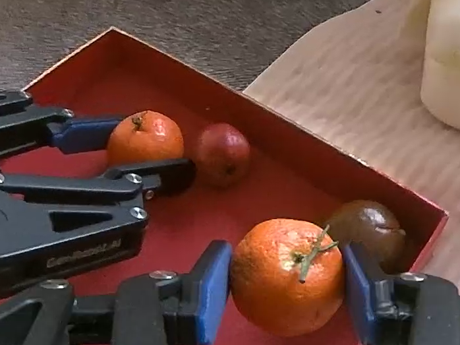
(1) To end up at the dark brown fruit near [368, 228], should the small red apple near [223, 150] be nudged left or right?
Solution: Right.
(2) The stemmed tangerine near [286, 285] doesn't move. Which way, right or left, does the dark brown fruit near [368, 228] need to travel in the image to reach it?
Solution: Left.
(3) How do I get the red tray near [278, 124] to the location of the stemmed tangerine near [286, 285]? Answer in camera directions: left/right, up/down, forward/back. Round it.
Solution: Right by 0 cm, then down by 5 cm, then back by 12 cm.
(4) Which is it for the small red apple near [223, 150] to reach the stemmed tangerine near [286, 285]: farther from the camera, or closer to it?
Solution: Closer.
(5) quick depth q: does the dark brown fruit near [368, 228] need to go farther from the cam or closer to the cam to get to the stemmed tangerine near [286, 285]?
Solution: Closer.
